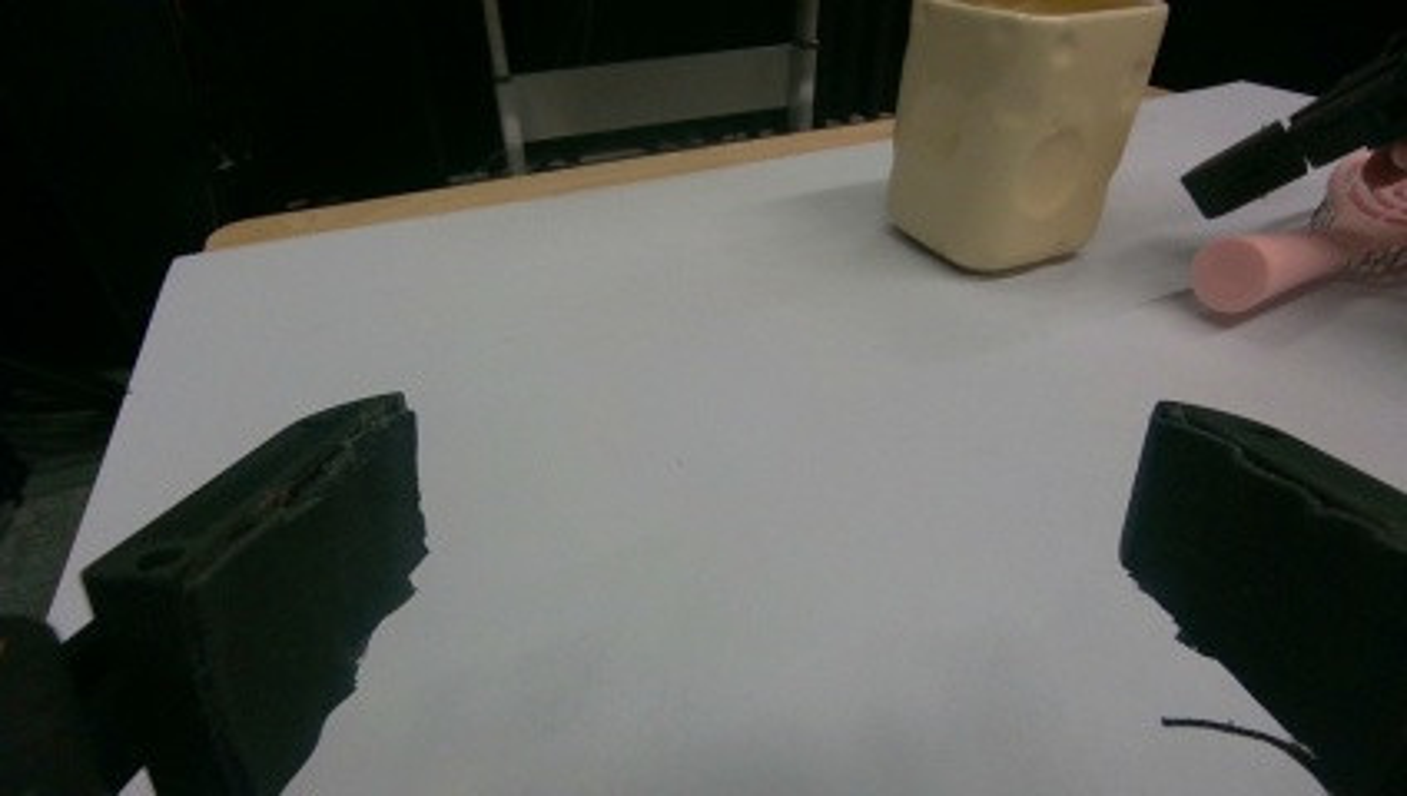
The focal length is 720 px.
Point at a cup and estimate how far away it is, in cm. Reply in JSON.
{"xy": [1023, 87], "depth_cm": 28.3}
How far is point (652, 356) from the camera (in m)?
0.289
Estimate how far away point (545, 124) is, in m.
1.702
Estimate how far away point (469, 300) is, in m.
0.328
